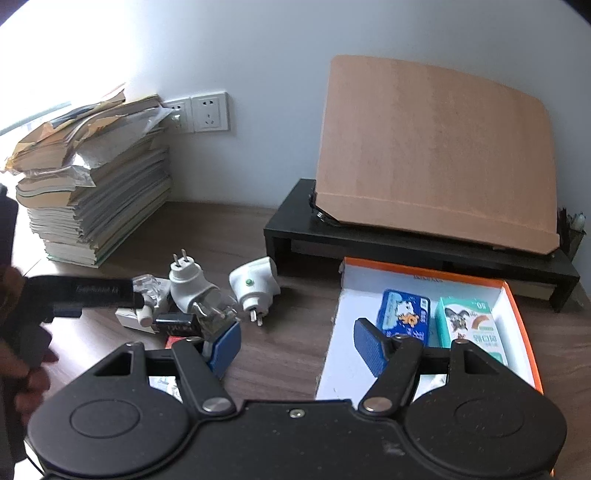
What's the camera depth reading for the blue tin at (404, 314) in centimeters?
About 28.0 cm from the camera.
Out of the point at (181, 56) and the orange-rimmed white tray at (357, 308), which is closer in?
Closer: the orange-rimmed white tray at (357, 308)
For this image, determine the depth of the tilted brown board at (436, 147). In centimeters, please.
I'd estimate 32.4 cm.
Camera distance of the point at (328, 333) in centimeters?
Close to 30.6 cm.
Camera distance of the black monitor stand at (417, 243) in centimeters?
The depth is 31.7 cm.
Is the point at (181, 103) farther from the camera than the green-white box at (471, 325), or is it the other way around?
Farther: the point at (181, 103)
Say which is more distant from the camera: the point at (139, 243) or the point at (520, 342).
Looks like the point at (139, 243).
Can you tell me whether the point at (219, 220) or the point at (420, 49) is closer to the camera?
That would be the point at (420, 49).
